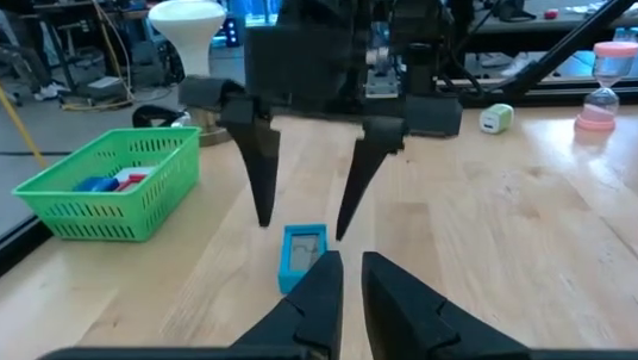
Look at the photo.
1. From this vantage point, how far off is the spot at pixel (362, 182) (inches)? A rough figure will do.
10 in
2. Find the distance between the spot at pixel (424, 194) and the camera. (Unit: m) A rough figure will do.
0.37 m
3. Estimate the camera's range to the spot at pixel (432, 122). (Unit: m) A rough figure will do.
0.22 m
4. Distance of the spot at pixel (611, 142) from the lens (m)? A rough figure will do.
0.45 m
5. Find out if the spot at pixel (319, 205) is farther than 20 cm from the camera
yes
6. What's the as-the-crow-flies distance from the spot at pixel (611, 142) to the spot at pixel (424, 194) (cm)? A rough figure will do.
25 cm
